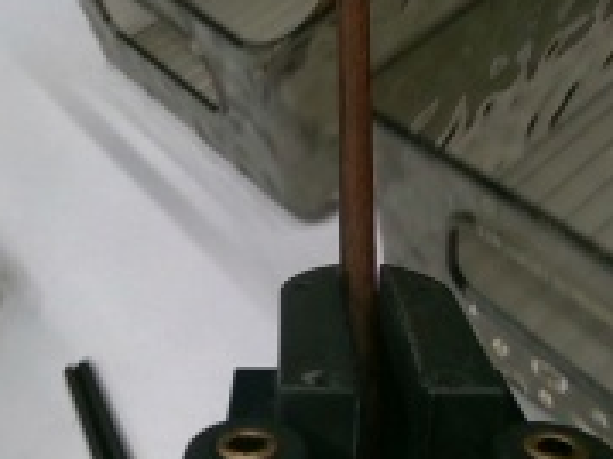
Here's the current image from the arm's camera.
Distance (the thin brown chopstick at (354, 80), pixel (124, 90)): 23 centimetres
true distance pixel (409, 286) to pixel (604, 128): 19 centimetres
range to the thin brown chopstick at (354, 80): 12 centimetres
